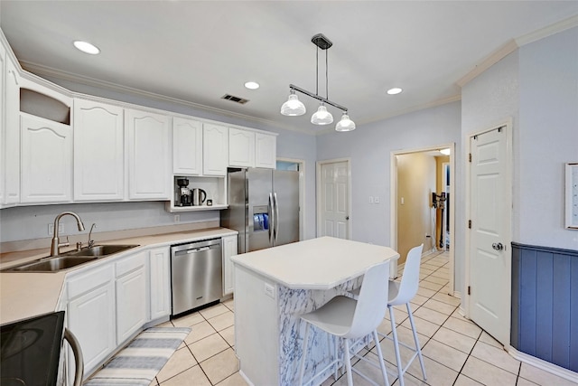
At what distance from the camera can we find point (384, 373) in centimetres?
147

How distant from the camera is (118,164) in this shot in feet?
8.43

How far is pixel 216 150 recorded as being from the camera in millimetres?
3266

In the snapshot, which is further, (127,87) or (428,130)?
(428,130)

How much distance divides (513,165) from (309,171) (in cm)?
324

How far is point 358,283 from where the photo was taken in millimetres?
2215

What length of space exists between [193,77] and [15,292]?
225 centimetres

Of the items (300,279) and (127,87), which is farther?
(127,87)

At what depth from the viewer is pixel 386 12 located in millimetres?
1673

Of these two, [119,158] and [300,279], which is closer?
[300,279]

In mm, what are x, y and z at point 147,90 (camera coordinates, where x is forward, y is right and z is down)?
(2924, -1722, -1243)

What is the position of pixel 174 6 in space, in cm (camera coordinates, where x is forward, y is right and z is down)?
(162, -77, -125)

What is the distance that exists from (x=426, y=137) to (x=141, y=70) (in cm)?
367

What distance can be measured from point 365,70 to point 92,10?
90.0 inches

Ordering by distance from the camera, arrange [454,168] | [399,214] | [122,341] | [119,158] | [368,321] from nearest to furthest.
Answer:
1. [368,321]
2. [122,341]
3. [119,158]
4. [454,168]
5. [399,214]

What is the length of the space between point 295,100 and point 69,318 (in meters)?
2.26

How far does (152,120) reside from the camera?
9.12ft

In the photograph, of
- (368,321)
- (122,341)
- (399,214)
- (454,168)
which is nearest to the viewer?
(368,321)

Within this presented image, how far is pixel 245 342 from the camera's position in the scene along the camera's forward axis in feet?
5.89

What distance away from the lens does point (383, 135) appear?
3.95 m

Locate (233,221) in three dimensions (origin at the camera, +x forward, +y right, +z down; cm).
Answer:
(341, -79, 41)

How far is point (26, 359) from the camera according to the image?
0.68m

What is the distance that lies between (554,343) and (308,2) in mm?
3130
